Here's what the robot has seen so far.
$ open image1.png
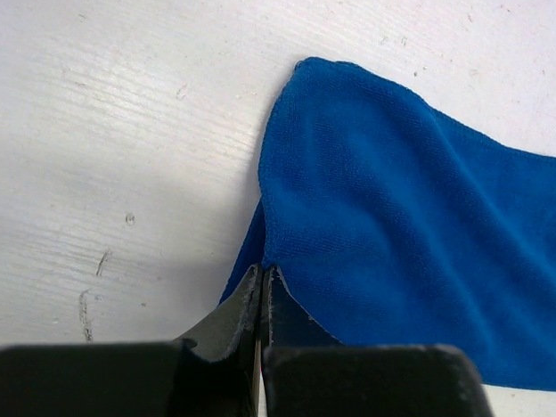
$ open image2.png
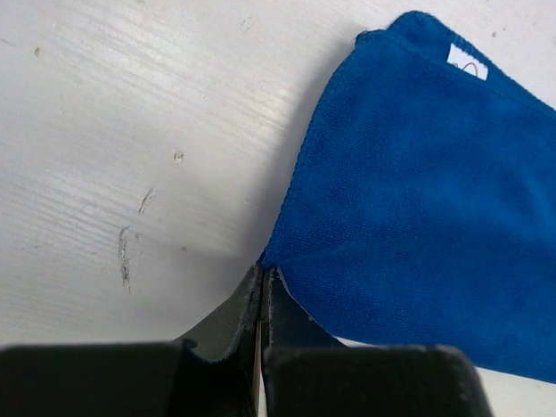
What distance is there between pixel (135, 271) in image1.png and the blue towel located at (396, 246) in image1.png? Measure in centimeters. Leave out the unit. 13.0
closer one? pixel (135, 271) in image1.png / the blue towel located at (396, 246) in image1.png pixel (135, 271) in image1.png
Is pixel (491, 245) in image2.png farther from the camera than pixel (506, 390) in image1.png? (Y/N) N
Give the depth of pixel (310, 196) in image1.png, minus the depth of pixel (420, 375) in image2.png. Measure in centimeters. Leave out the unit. 14.0
